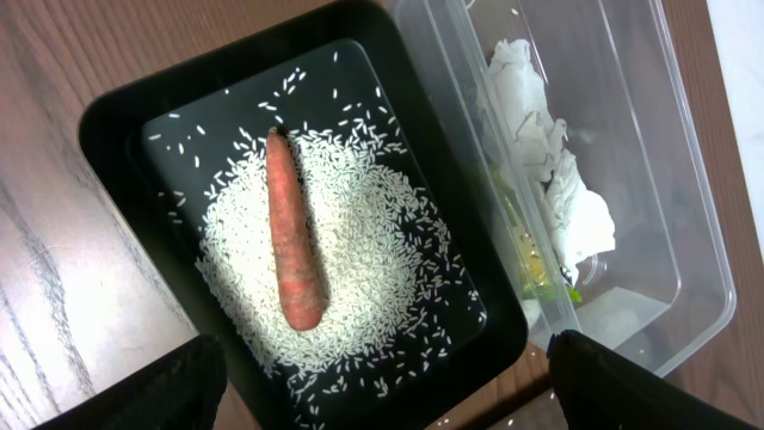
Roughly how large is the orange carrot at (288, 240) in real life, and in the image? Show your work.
True size ≈ 12.5 cm
Opposite edges: (267, 141), (308, 329)
Apparent size = sqrt((308 - 267)^2 + (329 - 141)^2) = 192 px
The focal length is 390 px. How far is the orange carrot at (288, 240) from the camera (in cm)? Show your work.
Depth = focal length * true size / apparent size = 390 * 12.5 / 192 = 25.4 cm
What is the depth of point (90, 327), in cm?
23.5
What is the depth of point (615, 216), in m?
0.319
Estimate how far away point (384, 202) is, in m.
0.284
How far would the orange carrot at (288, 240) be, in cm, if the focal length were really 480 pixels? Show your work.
Depth = focal length * true size / apparent size = 480 * 12.5 / 192 = 31.2 cm
